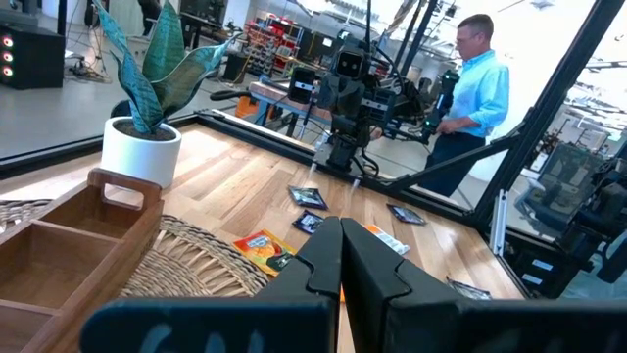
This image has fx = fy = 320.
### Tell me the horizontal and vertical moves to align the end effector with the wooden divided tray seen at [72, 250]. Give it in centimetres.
Left 20.9 cm / down 8.7 cm.

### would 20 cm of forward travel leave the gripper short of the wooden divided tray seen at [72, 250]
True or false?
False.

